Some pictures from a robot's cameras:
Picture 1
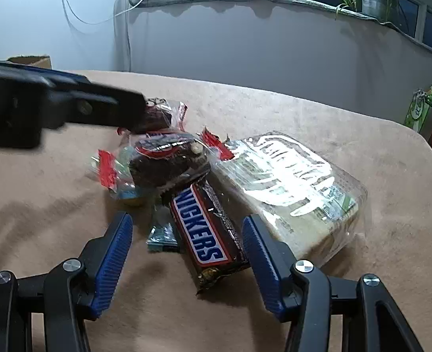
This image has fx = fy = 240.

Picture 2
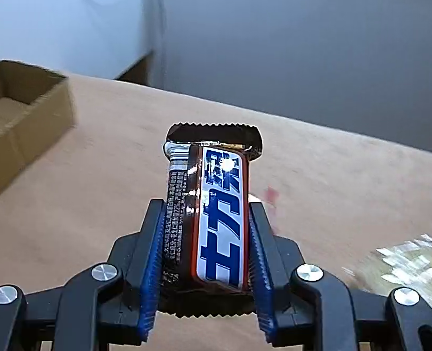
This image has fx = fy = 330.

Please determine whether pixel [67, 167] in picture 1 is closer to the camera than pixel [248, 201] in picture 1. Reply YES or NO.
NO
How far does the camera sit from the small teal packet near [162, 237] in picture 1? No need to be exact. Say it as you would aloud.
Fifteen centimetres
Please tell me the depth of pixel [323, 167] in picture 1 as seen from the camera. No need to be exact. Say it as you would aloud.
Seventeen centimetres
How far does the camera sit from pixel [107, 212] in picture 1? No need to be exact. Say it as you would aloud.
Sixteen centimetres
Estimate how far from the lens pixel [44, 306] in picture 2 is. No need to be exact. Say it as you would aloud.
Seven centimetres
